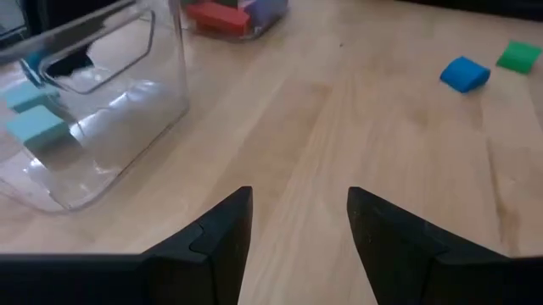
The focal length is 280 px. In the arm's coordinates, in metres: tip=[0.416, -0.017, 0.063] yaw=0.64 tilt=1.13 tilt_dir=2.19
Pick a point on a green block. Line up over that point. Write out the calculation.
Green block: pixel (517, 59)
Spot straight below the gripper: (285, 269)
Error right in the picture ≈ 0.252 m
Error up in the picture ≈ 0.215 m
Picture right, in the arm's axes = (cos(yaw), sin(yaw)) = (cos(0.64), sin(0.64)) = (0.802, 0.597)
Picture up, in the arm's axes = (-sin(yaw), cos(yaw)) = (-0.597, 0.802)
Move = error right · picture right + error up · picture up = 0.252 · (0.802, 0.597) + 0.215 · (-0.597, 0.802) = (0.074, 0.323) m
Goal = tip + move = (0.416, -0.017) + (0.074, 0.323) = (0.490, 0.306) m
Length of the move = √(0.074² + 0.323²) = 0.331 m
Lined up before moving (within 0.02 m)? 0.331 ≥ 0.02, so no
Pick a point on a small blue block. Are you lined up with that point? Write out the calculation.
Small blue block: pixel (464, 75)
Spot straight below the gripper: (285, 269)
Error right in the picture ≈ 0.178 m
Error up in the picture ≈ 0.180 m
Picture right, in the arm's axes = (cos(yaw), sin(yaw)) = (cos(0.64), sin(0.64)) = (0.802, 0.597)
Picture up, in the arm's axes = (-sin(yaw), cos(yaw)) = (-0.597, 0.802)
Move = error right · picture right + error up · picture up = 0.178 · (0.802, 0.597) + 0.180 · (-0.597, 0.802) = (0.035, 0.251) m
Goal = tip + move = (0.416, -0.017) + (0.035, 0.251) = (0.451, 0.234) m
Length of the move = √(0.035² + 0.251²) = 0.253 m
Lined up (within 0.02 m)? 0.253 ≥ 0.02, so no
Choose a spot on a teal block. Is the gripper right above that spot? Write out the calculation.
Teal block: pixel (36, 126)
Spot straight below the gripper: (285, 269)
Error right in the picture ≈ -0.186 m
Error up in the picture ≈ 0.096 m
Picture right, in the arm's axes = (cos(yaw), sin(yaw)) = (cos(0.64), sin(0.64)) = (0.802, 0.597)
Picture up, in the arm's axes = (-sin(yaw), cos(yaw)) = (-0.597, 0.802)
Move = error right · picture right + error up · picture up = -0.186 · (0.802, 0.597) + 0.096 · (-0.597, 0.802) = (-0.206, -0.034) m
Goal = tip + move = (0.416, -0.017) + (-0.206, -0.034) = (0.210, -0.051) m
Length of the move = √((-0.206)² + (-0.034)²) = 0.209 m
Lined up (within 0.02 m)? 0.209 ≥ 0.02, so no
